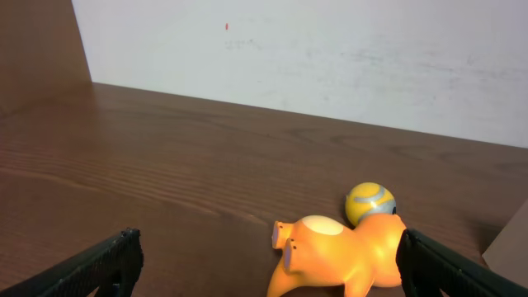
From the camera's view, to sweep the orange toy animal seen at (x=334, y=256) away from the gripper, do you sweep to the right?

yes

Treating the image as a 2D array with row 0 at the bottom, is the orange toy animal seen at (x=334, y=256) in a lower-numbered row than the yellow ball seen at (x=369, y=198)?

yes

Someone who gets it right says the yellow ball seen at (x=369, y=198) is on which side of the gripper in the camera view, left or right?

right

